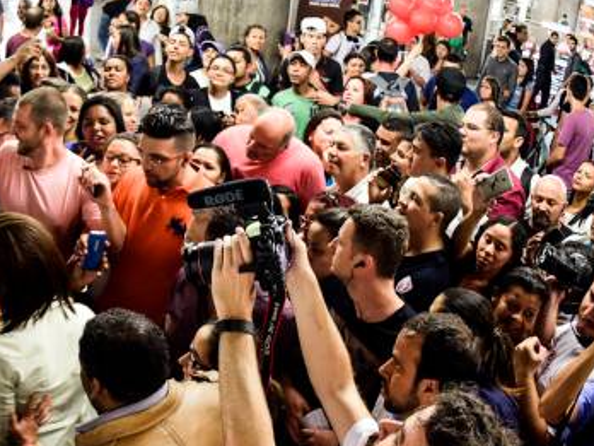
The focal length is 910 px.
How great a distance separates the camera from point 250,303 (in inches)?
90.9

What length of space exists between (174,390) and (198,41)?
7.80m

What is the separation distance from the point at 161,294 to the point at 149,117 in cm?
78

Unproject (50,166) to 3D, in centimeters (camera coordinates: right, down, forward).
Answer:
(-114, -26, 413)

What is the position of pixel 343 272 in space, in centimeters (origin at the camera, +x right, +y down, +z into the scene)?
(16, 18, 329)

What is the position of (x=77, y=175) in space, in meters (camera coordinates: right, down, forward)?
(-1.02, -0.22, 4.17)

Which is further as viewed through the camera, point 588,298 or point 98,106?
point 98,106

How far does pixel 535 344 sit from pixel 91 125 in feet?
9.07

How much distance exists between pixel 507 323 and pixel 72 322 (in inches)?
72.4

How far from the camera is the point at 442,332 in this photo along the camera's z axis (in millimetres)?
2665

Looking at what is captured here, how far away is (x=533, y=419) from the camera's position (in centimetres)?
328

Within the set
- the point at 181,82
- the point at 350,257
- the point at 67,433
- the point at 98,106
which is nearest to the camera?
the point at 67,433

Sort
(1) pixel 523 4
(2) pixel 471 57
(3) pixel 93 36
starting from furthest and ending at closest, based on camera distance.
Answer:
(1) pixel 523 4
(2) pixel 471 57
(3) pixel 93 36

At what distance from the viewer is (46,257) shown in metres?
2.66

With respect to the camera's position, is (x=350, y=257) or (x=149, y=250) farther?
(x=149, y=250)

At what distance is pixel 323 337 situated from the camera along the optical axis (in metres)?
2.64

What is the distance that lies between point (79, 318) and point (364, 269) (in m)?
1.05

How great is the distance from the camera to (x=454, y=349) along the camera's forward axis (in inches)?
105

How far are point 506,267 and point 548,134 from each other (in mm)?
8930

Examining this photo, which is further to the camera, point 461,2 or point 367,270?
point 461,2

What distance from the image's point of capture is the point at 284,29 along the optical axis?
1072 centimetres

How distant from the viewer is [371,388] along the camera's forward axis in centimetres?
330

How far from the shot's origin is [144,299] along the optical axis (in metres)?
3.97
